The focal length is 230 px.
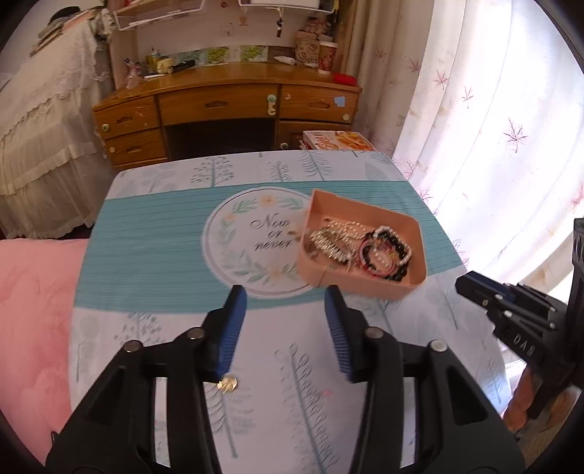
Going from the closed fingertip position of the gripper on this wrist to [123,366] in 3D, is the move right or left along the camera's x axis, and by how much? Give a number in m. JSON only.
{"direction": "left", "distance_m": 0.057}

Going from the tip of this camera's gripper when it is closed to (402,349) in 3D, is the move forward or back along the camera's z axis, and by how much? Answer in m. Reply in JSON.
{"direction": "back", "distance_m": 0.066}

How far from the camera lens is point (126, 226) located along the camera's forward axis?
0.314 m

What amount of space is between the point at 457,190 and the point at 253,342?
540mm

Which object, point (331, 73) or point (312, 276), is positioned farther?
point (331, 73)

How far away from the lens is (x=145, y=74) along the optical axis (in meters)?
0.838

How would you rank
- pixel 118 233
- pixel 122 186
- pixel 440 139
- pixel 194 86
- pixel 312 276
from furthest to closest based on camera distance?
pixel 194 86 → pixel 440 139 → pixel 122 186 → pixel 118 233 → pixel 312 276

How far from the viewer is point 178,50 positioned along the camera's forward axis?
2.878 feet

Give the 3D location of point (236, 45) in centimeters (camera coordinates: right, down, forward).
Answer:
(-28.6, -105.1, 94.8)

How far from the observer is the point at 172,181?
0.392 metres

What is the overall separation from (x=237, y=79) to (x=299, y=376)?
0.900 metres

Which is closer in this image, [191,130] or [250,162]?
[250,162]

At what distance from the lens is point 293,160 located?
1.506 feet

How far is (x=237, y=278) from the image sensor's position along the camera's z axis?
28.1 cm

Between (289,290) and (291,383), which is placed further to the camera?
(289,290)

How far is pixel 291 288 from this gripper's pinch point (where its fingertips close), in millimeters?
153

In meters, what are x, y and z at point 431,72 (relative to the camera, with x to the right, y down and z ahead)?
(0.437, -0.469, 0.444)

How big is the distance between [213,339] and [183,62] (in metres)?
1.391

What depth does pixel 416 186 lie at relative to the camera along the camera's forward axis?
60.6 cm

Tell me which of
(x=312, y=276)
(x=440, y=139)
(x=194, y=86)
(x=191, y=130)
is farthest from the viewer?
(x=191, y=130)

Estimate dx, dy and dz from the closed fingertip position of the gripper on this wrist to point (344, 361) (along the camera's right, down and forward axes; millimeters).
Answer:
(22, 14, -61)

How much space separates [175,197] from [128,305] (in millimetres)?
205

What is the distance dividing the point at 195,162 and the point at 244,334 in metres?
0.358

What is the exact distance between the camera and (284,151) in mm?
479

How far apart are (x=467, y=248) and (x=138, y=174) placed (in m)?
0.813

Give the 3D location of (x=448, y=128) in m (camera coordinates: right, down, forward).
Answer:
(0.420, -0.261, 0.426)

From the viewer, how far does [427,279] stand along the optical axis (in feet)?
0.975
